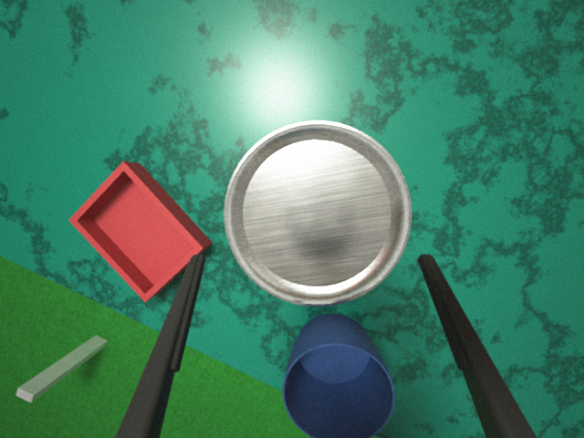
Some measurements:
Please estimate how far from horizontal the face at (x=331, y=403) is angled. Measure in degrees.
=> 83
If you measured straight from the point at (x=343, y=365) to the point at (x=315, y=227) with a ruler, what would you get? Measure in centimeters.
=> 16
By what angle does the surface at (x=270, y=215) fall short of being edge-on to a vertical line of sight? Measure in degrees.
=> 90
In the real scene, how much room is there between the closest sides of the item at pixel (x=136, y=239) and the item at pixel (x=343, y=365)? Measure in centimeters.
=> 14
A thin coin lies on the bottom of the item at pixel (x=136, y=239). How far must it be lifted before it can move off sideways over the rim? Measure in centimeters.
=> 2
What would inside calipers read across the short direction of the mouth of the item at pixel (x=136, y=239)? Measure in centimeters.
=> 8
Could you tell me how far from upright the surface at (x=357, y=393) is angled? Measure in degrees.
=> 8
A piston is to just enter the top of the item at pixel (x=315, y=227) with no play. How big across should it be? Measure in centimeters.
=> 19
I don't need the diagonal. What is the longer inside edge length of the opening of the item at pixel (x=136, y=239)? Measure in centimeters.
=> 11
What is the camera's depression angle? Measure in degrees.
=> 81
